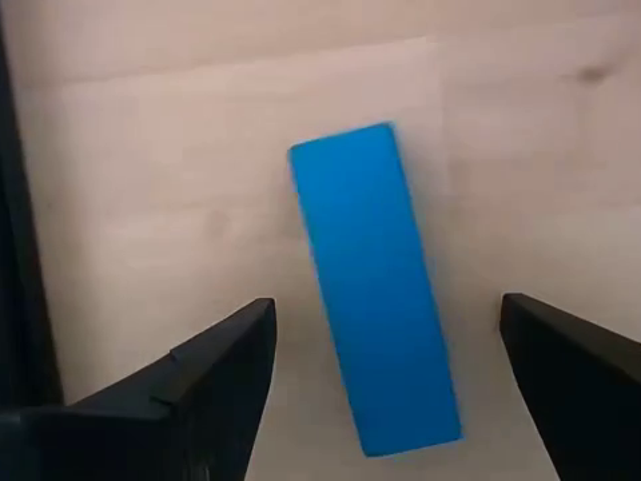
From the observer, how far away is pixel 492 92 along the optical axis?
0.341ft

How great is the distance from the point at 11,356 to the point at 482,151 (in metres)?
0.128

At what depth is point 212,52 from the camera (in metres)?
0.111

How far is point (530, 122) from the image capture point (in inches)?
4.08

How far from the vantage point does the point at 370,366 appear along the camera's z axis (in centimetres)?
9.7

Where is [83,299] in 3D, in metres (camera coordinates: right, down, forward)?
(-0.065, 0.016, 0.121)

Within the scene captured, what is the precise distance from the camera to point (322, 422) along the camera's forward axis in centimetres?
11.8

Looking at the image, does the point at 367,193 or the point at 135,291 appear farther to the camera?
the point at 135,291

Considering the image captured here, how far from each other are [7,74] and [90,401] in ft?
0.324

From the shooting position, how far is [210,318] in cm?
11.8

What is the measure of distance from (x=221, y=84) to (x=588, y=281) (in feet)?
0.347

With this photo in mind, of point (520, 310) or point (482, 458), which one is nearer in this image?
point (520, 310)

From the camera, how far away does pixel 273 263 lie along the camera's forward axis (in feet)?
0.376

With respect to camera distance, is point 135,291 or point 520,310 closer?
point 520,310

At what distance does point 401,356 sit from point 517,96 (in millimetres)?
69

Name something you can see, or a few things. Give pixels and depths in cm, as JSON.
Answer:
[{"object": "blue block", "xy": [374, 286], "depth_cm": 9.6}]

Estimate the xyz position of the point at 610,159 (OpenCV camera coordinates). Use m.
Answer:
(0.072, -0.020, 0.102)

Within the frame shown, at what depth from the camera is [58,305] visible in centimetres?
12.2
